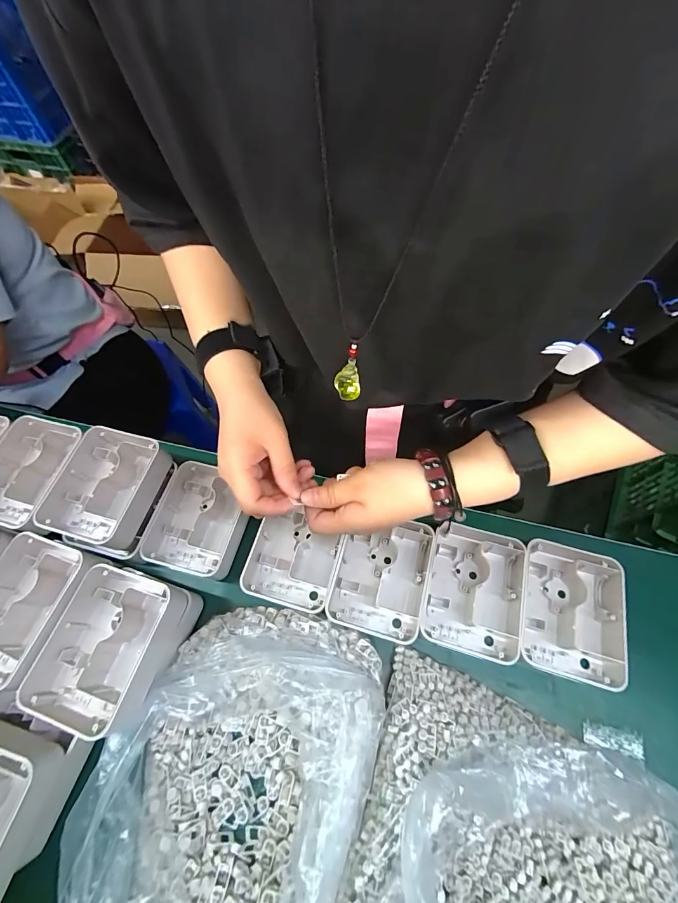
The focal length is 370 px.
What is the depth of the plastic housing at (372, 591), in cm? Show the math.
Edge pixels: (414, 522), (394, 643)
True size ≈ 13.8 cm
Size in the image = √((414 - 394)² + (643 - 522)²) = 123 px
Distance = focal length × true size / size in the image = 370 × 13.8 / 123 = 41.5 cm
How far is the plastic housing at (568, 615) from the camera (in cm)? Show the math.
Edge pixels: (574, 548), (574, 679)
True size ≈ 14.1 cm
Size in the image = 679 - 548 = 131 px
Distance = focal length × true size / size in the image = 370 × 14.1 / 131 = 39.8 cm
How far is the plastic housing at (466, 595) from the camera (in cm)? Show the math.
Edge pixels: (473, 528), (473, 656)
True size ≈ 14.2 cm
Size in the image = 656 - 528 = 128 px
Distance = focal length × true size / size in the image = 370 × 14.2 / 128 = 41.0 cm
